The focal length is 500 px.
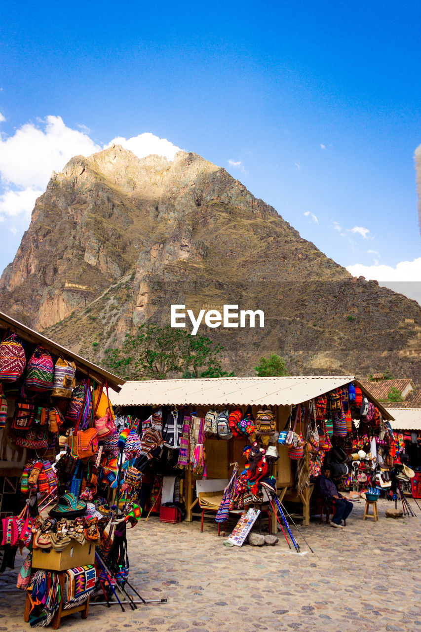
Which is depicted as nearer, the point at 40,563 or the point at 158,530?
the point at 40,563

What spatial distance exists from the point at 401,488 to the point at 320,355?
51.4 metres

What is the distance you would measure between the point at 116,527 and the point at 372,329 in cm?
6384

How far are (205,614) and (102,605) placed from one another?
1118mm

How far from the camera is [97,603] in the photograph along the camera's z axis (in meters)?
5.32

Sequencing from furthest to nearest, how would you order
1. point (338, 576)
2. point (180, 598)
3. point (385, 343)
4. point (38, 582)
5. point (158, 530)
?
point (385, 343), point (158, 530), point (338, 576), point (180, 598), point (38, 582)

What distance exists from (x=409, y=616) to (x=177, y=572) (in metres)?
3.02

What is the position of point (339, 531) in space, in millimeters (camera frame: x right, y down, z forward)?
(2654, 4422, 10242)

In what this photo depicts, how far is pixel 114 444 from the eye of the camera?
231 inches

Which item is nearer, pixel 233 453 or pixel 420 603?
pixel 420 603

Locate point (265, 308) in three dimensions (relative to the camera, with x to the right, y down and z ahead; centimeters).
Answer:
(844, -117, 7619)

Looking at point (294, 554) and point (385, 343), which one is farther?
point (385, 343)

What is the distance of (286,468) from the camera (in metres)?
10.3

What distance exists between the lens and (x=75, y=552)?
4.84 metres

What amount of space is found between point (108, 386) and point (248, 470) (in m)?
3.93

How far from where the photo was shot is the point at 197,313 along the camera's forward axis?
248 feet

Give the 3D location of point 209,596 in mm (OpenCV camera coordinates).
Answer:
(-12, 3304, 5887)

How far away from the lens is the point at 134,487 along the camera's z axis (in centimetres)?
638

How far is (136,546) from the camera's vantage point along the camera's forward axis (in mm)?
8430

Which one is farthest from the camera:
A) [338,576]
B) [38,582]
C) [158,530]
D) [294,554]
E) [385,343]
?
[385,343]

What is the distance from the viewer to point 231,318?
76.1m

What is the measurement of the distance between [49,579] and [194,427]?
555 cm

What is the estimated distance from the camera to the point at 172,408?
10.5 metres
